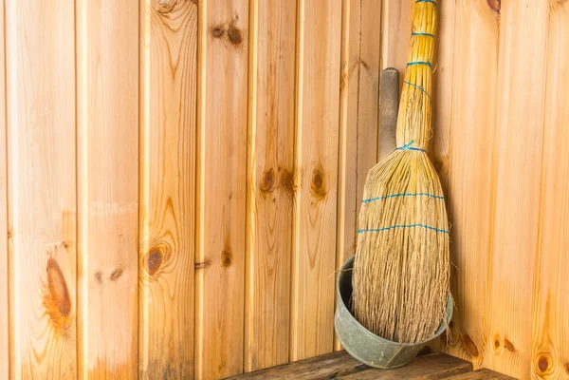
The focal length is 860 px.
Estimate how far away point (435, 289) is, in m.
1.795
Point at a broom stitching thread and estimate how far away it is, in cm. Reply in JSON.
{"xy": [403, 226], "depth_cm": 181.5}
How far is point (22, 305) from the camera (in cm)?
154.5
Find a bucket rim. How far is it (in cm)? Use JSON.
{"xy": [377, 336], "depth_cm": 174.7}
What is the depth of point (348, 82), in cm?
191.6
